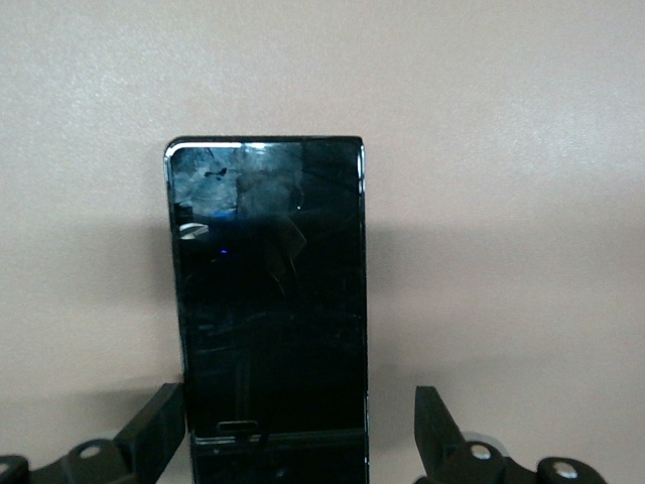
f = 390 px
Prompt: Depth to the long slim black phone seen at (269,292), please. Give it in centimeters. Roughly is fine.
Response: Somewhere near 14 centimeters.

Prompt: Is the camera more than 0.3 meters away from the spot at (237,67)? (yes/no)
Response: no

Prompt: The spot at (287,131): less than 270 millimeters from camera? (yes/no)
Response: yes

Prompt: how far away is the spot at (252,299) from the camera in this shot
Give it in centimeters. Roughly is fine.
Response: About 14 centimeters.

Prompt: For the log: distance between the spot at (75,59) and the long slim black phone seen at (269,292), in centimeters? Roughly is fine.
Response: Best guess: 10 centimeters.

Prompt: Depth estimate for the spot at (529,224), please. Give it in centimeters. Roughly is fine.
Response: 18 centimeters from the camera.

